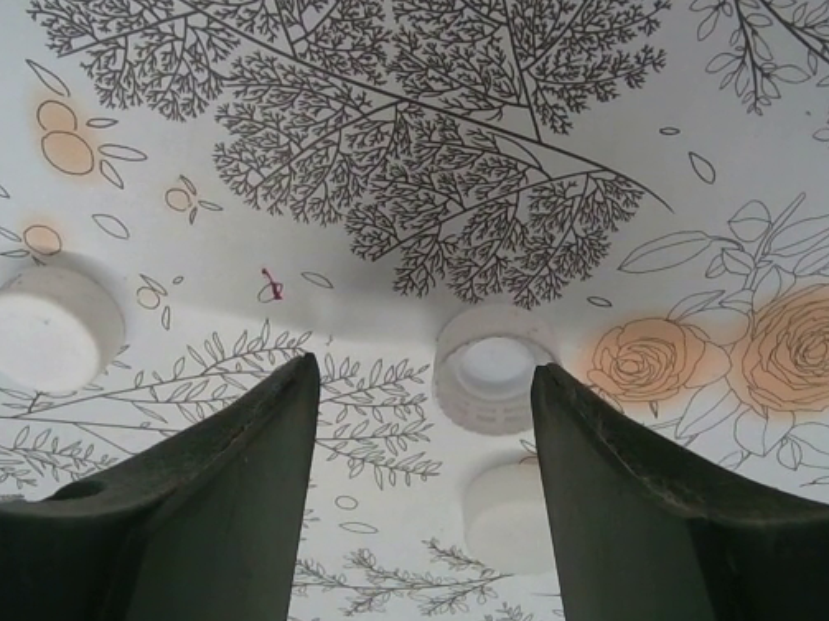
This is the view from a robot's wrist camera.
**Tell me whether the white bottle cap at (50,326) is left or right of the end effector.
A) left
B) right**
A

